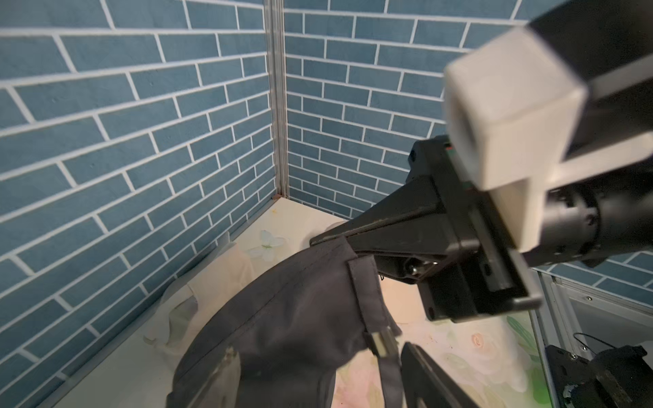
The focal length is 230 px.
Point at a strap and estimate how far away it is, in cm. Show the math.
Location: (379, 337)
Edge pixels: (365, 336), (390, 329)
Size in pixels = √((390 - 365)² + (336 - 329)²) = 26 px
Physical size ≈ 1.3 cm
Distance = focal length · physical size / size in pixels = 230 · 1.3 / 26 = 11.5 cm
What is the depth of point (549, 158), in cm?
6.2
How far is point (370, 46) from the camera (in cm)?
50.4
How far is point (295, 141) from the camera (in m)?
0.71
